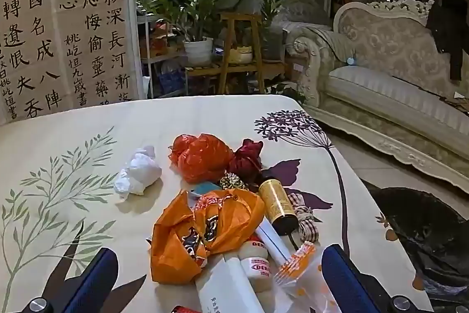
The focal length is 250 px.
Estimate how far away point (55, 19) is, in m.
0.647
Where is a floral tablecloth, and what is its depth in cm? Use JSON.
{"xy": [40, 278], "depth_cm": 16.8}
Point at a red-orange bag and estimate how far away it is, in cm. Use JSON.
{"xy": [200, 156], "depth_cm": 24.7}
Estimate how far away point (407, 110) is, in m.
1.116
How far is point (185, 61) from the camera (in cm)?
120.6
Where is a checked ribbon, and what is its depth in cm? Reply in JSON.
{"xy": [303, 217], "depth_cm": 21.0}
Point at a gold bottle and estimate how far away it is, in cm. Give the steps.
Location: (277, 204)
Edge pixels: (265, 180), (289, 234)
Apparent span = √((289 − 265)² + (234 − 180)²) = 59 px
True span ≈ 5.5 cm
Distance from the camera = focal length × true span ÷ apparent span = 250 × 5.5 ÷ 59 = 23.3 cm
